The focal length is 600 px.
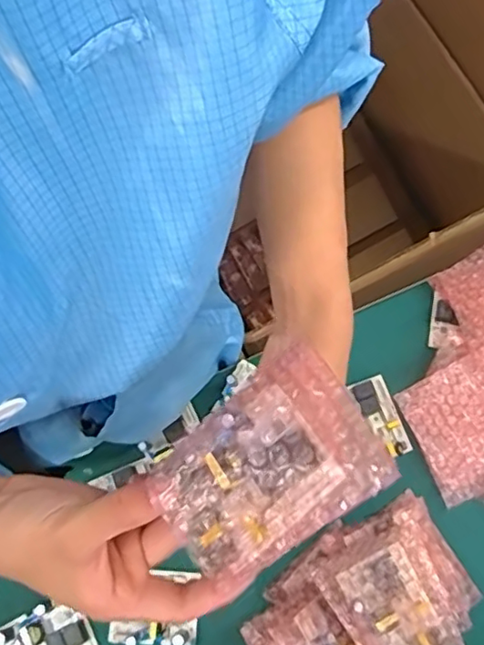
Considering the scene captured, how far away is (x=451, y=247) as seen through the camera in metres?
0.68

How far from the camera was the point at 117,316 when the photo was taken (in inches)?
13.16

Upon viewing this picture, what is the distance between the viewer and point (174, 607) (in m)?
0.33

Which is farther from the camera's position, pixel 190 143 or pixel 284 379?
pixel 284 379

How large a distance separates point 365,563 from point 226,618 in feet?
0.48

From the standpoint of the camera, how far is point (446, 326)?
617 millimetres

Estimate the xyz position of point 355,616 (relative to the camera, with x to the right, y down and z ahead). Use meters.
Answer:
(0.094, 0.238, 0.491)

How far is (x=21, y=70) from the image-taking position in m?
0.22

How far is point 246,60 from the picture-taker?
23.0 cm

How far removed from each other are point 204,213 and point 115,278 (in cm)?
6.7

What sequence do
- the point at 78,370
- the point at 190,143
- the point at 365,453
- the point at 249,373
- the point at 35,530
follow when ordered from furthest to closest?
1. the point at 249,373
2. the point at 78,370
3. the point at 35,530
4. the point at 365,453
5. the point at 190,143

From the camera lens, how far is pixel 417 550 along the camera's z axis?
518 mm

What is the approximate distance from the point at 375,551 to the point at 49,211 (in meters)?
0.40

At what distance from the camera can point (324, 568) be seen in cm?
50.5

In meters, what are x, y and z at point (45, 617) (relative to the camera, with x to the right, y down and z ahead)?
(-0.181, 0.272, 0.582)

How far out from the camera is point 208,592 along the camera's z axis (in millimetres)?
335

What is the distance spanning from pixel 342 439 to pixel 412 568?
11.37 inches

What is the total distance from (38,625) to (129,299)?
0.41 m

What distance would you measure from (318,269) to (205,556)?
17.4 cm

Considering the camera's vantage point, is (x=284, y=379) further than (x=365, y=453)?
Yes

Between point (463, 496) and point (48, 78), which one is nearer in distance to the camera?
point (48, 78)

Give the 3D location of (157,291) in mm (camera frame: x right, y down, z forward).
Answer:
(-43, -16, 316)

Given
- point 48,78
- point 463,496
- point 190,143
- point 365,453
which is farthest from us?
point 463,496
